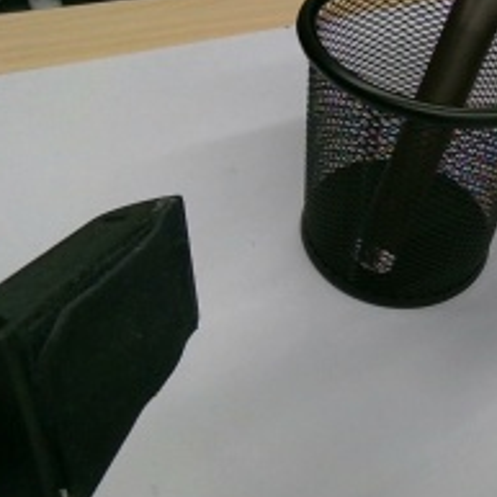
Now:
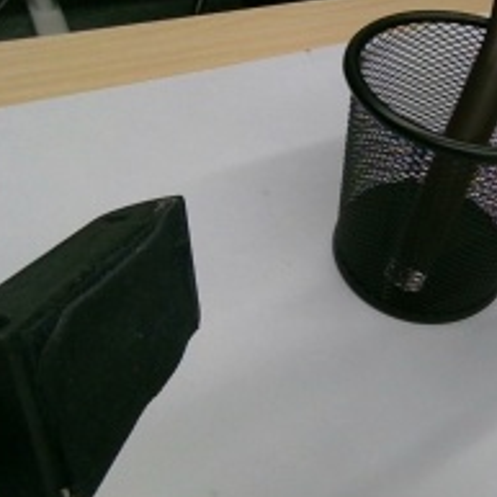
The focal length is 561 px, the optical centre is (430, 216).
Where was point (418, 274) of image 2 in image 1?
[386, 253]
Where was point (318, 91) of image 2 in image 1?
[295, 68]
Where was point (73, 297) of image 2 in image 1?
on the gripper
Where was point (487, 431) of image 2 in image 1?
[460, 422]
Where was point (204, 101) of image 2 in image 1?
[174, 78]
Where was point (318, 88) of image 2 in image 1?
[295, 65]
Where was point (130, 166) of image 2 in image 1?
[91, 143]
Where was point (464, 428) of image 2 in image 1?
[435, 419]
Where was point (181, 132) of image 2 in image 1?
[148, 109]
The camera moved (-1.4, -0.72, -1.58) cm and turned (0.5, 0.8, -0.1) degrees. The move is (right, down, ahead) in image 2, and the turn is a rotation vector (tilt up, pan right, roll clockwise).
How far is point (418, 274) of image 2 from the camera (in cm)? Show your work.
Same point in image 1: (386, 253)
Lens distortion: small
Without the rotation = (386, 253) rotated by (-0.5, -0.8, 0.1) degrees = (378, 258)
Parallax in x = 378 - 418 = -40 px
Pixels from centre = 378 - 430 = -52 px
Depth = (focal length × move right - pixels from centre × move ahead) / parallax = (561 × (-1.4) - (-52) × (-1.58)) / (-40) = (-785.4 - 82.16) / (-40) = -867.56 / (-40) = 21.7 cm
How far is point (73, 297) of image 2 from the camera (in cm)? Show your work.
Same point in image 1: it moves with the camera, so can't triangulate
Depth ≈ 6.4 cm
